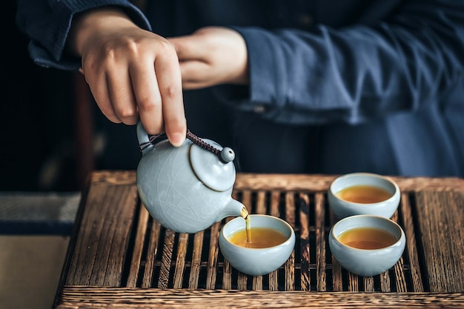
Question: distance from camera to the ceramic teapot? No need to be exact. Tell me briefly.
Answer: 0.81 m.

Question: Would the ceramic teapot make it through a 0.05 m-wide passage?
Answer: No.

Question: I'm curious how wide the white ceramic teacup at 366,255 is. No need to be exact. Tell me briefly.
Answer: Around 0.07 m across.

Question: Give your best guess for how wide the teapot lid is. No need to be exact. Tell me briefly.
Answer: 0.05 m

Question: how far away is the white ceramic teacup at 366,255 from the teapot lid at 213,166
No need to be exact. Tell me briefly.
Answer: Roughly 0.16 m in a straight line.

